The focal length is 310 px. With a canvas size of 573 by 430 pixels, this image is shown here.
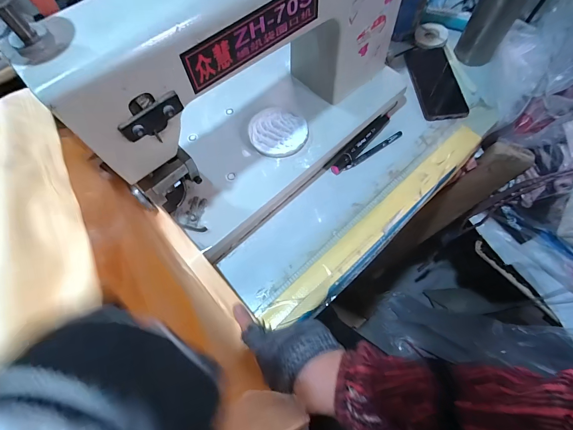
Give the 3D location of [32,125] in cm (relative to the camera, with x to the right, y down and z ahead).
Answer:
(-22.2, -7.8, 26.7)

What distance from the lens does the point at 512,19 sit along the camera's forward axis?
0.527 metres

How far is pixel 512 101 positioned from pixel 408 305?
0.701 m

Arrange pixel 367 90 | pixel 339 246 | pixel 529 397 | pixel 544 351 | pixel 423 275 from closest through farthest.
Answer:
pixel 529 397 < pixel 339 246 < pixel 367 90 < pixel 544 351 < pixel 423 275

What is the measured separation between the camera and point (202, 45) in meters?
0.268

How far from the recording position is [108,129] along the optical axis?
26.3cm

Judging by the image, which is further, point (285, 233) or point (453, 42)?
point (453, 42)

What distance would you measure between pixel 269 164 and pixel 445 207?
1.468 feet

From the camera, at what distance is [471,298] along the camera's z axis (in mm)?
1004

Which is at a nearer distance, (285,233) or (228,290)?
(228,290)

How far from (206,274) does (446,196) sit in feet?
1.752

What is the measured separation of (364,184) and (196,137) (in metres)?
0.283

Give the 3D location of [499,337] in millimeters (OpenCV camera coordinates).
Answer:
(447, 258, 641)

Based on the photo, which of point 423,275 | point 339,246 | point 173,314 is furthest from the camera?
point 423,275

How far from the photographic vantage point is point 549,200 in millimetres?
559

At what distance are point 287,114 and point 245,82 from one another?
0.105m

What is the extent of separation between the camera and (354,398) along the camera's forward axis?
11.13 inches

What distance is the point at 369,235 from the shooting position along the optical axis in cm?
46.5

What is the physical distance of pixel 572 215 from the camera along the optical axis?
54.2cm

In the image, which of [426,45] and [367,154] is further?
[426,45]

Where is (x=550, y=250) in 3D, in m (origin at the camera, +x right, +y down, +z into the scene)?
(0.504, 0.068, 0.583)

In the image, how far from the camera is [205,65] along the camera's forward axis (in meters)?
0.286

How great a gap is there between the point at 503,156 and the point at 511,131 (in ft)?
0.229
